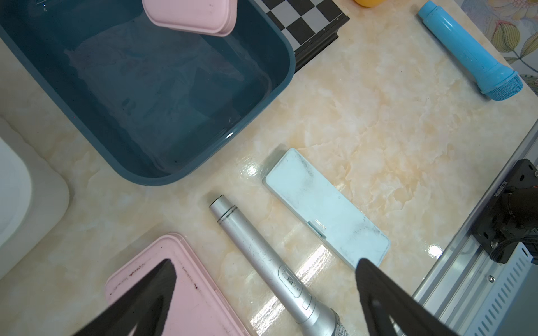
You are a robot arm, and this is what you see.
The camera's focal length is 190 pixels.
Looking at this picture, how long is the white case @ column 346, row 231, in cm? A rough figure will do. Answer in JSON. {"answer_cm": 19}
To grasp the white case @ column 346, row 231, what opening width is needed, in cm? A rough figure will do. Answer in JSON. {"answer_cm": 6}
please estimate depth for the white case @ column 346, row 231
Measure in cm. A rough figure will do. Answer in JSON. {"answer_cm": 26}
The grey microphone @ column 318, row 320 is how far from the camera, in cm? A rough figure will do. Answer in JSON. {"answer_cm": 22}
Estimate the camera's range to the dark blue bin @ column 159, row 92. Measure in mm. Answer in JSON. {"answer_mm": 273}
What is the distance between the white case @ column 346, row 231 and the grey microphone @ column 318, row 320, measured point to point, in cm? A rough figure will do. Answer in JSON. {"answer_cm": 11}
